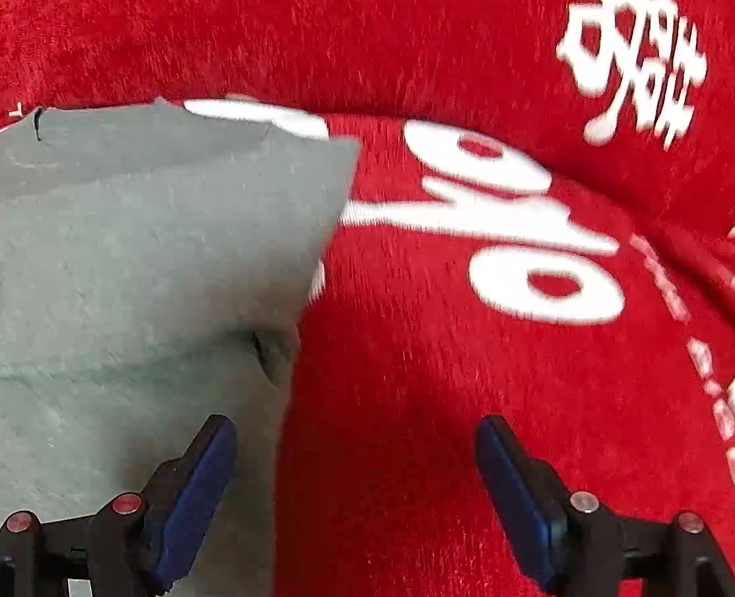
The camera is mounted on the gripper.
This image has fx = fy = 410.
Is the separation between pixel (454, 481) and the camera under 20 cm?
Yes
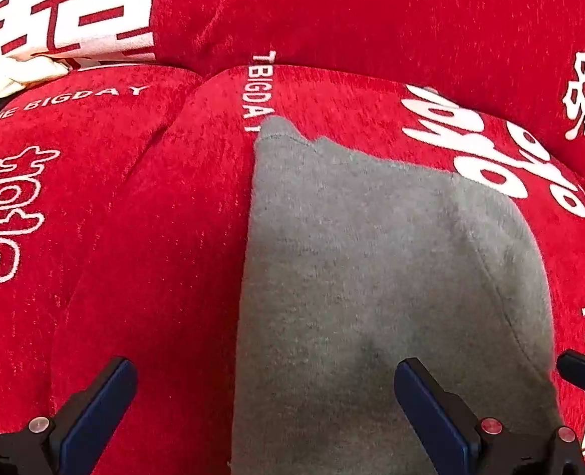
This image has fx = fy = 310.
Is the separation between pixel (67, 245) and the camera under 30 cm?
Yes
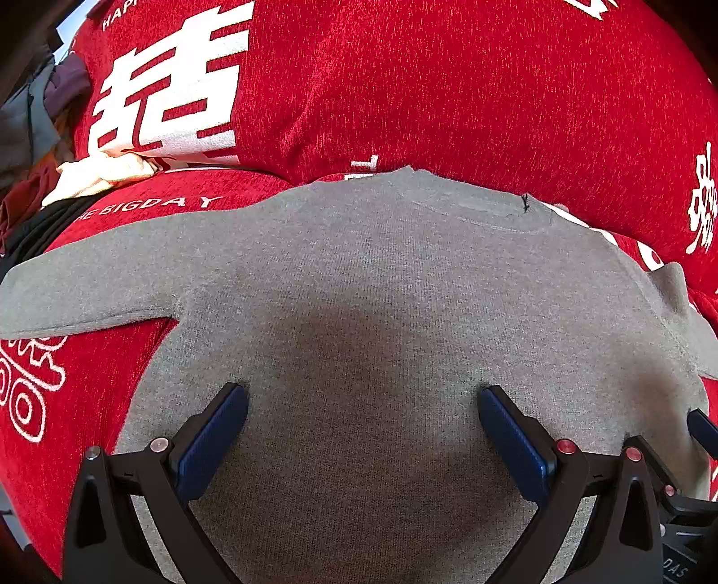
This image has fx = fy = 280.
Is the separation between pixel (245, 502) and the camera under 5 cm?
No
